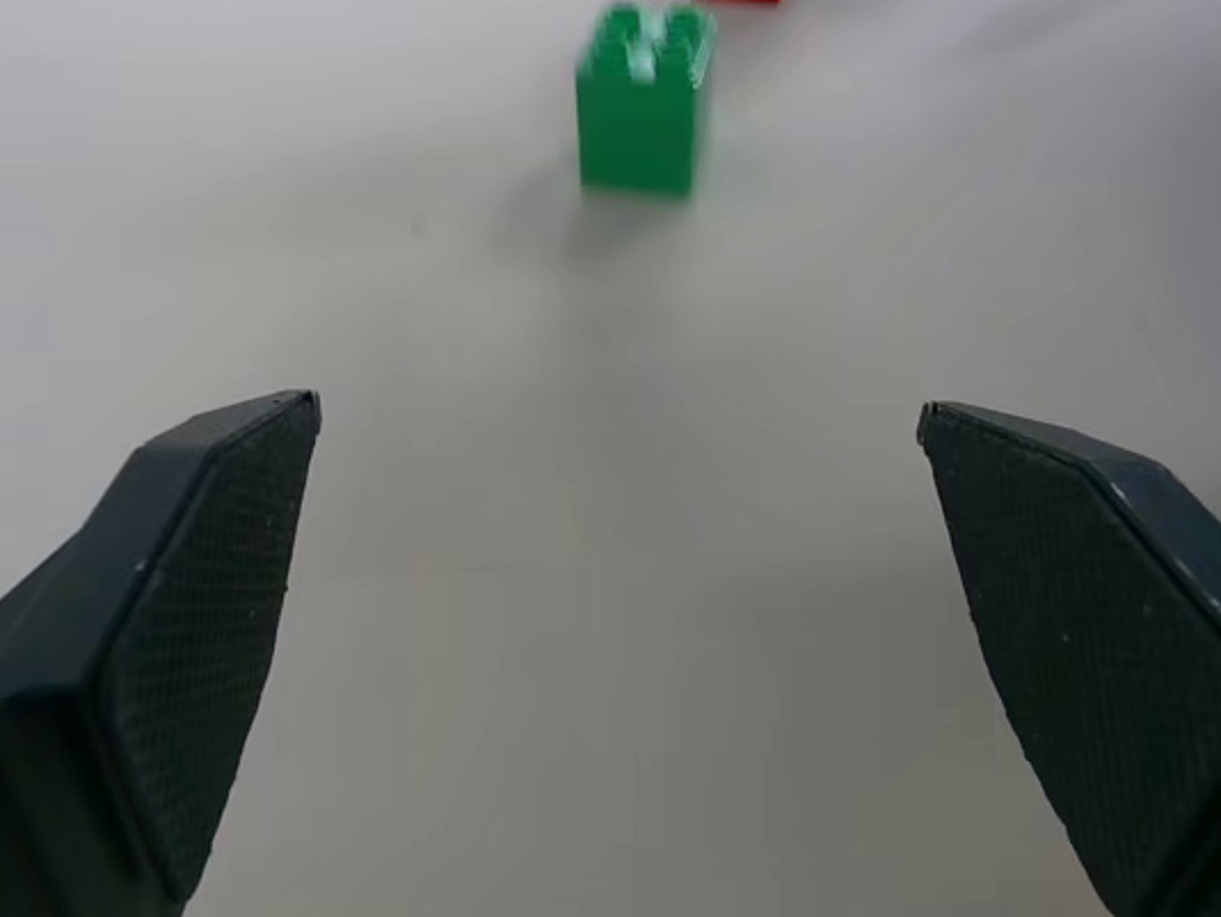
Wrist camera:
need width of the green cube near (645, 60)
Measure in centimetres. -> Approx. 3 cm.
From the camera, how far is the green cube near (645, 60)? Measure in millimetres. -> Approx. 235 mm.
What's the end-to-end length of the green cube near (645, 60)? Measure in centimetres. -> Approx. 5 cm.
